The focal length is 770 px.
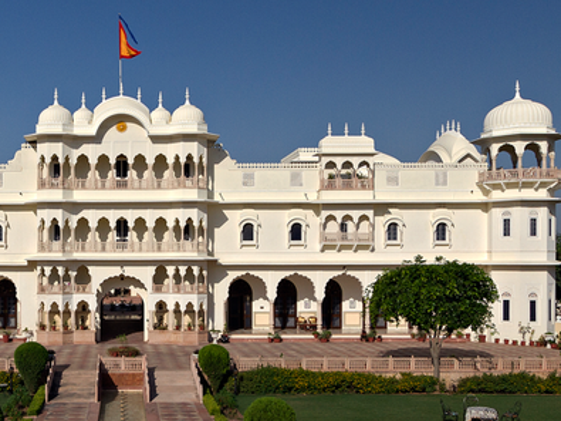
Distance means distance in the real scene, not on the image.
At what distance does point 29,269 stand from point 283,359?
41.9 feet

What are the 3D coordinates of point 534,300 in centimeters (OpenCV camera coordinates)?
(1089, 397, 3798)

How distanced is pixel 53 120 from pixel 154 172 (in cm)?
530

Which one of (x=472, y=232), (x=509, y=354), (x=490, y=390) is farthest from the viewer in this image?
(x=472, y=232)

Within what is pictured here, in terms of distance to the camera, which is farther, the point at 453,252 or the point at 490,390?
the point at 453,252

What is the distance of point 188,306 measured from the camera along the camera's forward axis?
34.6 metres

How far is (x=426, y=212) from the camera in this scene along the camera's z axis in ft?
126

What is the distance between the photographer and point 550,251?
38.4 meters

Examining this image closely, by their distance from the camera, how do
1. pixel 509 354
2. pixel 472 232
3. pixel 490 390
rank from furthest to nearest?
pixel 472 232
pixel 509 354
pixel 490 390

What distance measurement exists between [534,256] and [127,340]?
18657 mm

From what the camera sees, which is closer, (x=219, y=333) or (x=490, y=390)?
(x=490, y=390)

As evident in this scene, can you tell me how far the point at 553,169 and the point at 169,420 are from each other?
23337 millimetres

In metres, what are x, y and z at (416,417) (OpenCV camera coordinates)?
(3.50, 5.65, 22.75)

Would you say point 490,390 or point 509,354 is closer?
point 490,390

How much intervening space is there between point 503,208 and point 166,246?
15422 millimetres

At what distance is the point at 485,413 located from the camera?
21.6m

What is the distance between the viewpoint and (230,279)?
121 ft

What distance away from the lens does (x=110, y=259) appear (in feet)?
112

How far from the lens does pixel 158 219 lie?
35490 millimetres

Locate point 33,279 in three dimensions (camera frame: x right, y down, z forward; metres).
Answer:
(-11.47, 3.26, 34.50)

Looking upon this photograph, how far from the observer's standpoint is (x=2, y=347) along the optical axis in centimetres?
3084

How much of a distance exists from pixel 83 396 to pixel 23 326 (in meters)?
12.1

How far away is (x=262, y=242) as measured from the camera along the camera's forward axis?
36.9 m
